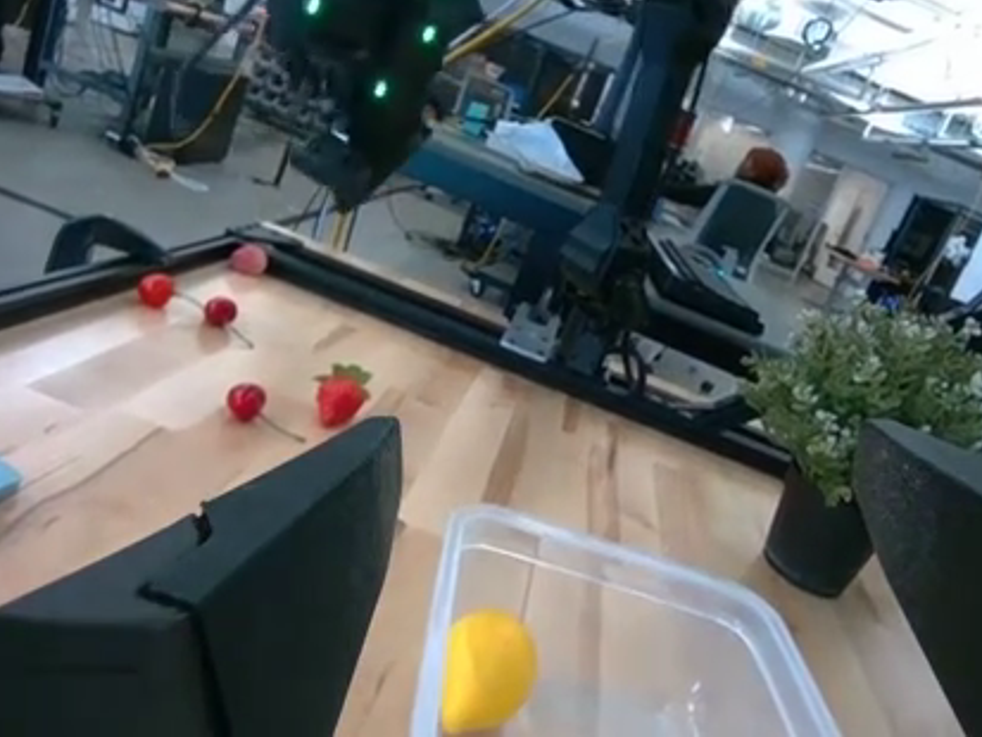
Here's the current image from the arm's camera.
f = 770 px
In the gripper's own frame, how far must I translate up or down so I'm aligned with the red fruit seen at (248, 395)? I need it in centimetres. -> It's 16 centimetres down.
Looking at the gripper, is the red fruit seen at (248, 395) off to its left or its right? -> My answer: left.
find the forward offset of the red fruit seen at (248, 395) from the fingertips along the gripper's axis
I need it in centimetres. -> About 35 centimetres, forward only.
